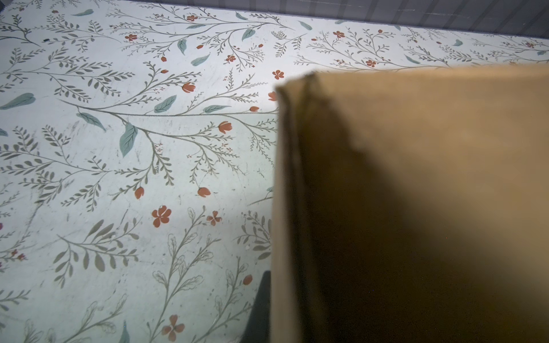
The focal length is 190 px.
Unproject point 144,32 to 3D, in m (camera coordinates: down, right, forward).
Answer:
(-0.187, -0.187, 0.277)

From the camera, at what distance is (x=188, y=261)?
0.154 metres

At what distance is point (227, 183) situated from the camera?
0.187m

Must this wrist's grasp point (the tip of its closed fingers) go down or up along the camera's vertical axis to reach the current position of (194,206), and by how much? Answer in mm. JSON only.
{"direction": "up", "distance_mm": 21}

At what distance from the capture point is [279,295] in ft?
0.258

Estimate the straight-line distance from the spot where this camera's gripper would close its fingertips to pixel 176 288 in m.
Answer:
0.095

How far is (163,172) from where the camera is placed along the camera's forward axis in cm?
18.5

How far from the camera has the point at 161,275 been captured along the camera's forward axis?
0.148 metres

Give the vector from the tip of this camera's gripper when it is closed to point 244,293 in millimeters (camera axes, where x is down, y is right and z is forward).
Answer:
(37, -23, 54)

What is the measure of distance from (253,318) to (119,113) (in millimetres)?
243

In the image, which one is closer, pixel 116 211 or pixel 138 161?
pixel 116 211

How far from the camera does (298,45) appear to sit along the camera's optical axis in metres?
0.295

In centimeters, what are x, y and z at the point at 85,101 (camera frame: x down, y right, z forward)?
(-7.3, -21.1, 21.5)

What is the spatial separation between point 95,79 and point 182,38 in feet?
0.402

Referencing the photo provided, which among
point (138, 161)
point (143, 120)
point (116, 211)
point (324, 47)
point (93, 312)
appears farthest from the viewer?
point (324, 47)

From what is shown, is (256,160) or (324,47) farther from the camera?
(324,47)

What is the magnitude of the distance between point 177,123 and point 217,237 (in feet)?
0.415

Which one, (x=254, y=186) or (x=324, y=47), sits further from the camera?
(x=324, y=47)

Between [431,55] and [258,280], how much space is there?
407mm

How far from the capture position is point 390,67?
0.292 meters

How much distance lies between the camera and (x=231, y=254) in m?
0.159

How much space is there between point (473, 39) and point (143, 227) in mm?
570

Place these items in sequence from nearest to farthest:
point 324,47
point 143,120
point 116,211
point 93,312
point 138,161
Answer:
point 93,312, point 116,211, point 138,161, point 143,120, point 324,47

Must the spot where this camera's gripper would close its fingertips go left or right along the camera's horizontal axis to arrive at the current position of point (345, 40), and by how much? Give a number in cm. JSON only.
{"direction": "right", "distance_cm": 11.5}

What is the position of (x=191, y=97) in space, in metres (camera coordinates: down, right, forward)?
(-0.083, -0.100, 0.231)

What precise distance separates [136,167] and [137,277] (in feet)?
0.304

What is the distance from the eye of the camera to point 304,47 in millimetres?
294
